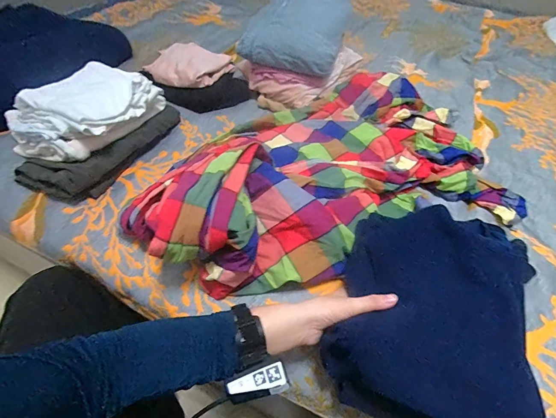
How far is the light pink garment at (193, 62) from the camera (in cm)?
85.8
